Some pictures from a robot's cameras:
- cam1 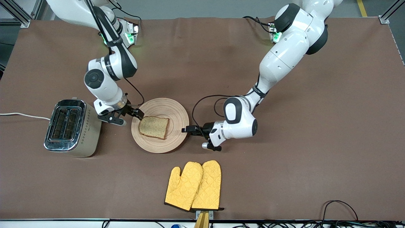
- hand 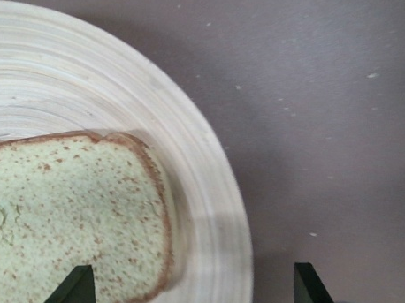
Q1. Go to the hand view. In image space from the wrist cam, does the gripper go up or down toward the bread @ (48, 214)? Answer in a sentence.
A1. That's a move up.

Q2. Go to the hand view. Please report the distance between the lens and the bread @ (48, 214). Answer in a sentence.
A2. That's 19.8 cm.

